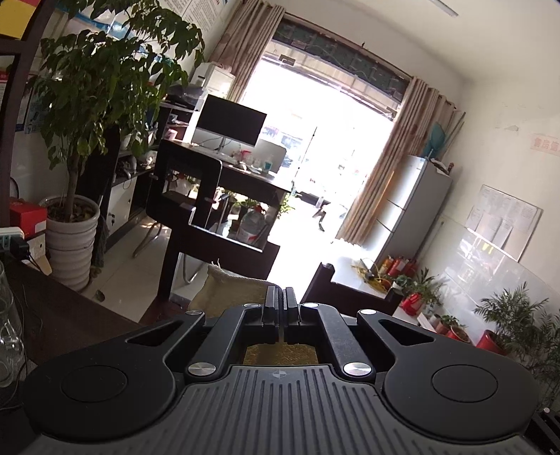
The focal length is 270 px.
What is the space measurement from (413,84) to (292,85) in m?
1.676

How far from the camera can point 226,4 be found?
2.230m

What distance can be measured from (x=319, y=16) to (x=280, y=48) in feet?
2.343

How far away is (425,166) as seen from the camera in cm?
281.3

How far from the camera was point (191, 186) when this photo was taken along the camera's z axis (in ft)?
6.145

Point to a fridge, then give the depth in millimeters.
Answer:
[412,209], 3001 millimeters

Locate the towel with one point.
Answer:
[231, 291]

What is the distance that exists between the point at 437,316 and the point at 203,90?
3.224m

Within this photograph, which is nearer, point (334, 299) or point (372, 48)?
point (334, 299)

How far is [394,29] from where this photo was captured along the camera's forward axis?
2643 mm

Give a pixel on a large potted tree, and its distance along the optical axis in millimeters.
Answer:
(75, 209), 1117 millimeters

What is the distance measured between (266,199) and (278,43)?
220.4 centimetres

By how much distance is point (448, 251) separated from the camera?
106.31 inches

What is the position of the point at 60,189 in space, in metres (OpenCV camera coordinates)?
(-1.224, -0.217, 1.084)

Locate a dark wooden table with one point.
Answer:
(68, 315)

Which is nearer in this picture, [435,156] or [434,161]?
[434,161]

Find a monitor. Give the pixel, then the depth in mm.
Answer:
[228,124], 2278 mm

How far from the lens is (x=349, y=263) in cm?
334.5

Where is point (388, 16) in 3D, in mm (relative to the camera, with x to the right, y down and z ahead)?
(1408, -2757, 2407)

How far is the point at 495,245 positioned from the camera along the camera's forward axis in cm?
203.7

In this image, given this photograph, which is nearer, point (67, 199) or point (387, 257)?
point (67, 199)

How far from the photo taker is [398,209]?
311.1cm
